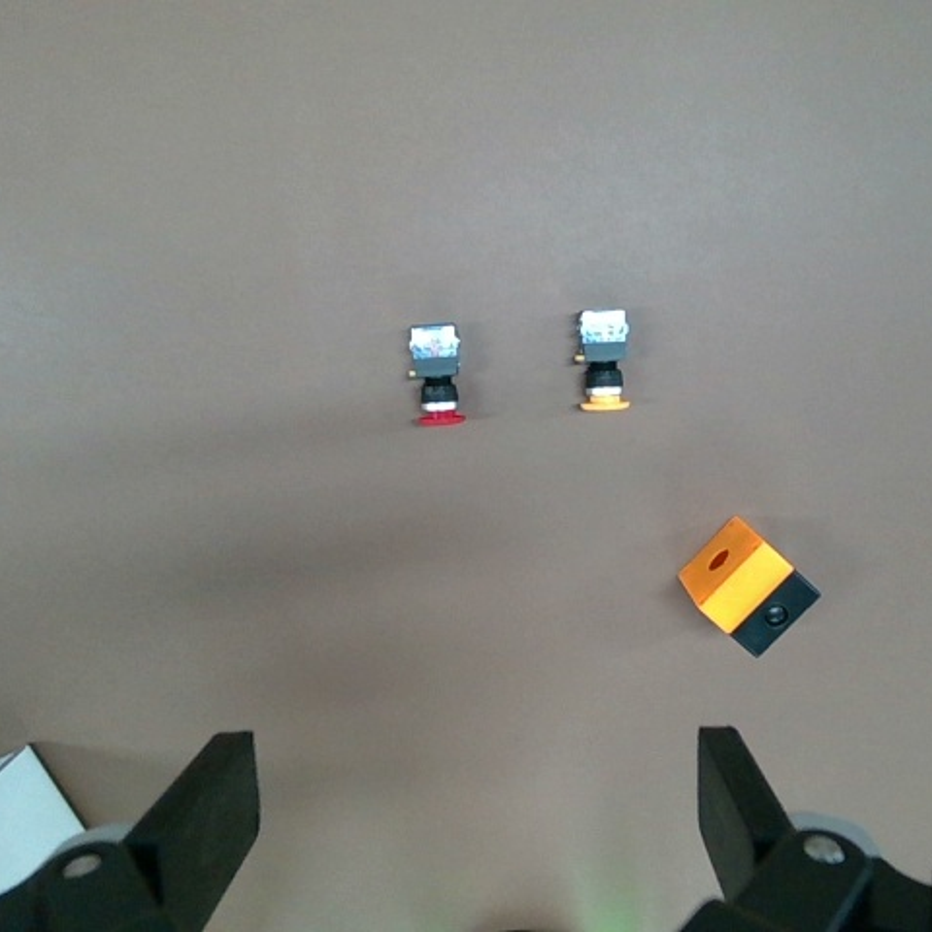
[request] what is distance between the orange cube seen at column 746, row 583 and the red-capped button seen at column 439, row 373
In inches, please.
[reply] Somewhere around 11.1 in.
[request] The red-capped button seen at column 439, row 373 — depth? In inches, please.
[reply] The red-capped button seen at column 439, row 373 sits about 22.7 in away.
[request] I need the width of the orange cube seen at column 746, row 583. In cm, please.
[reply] About 9.3 cm.
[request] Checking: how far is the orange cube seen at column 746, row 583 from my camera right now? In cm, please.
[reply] That's 56.9 cm.
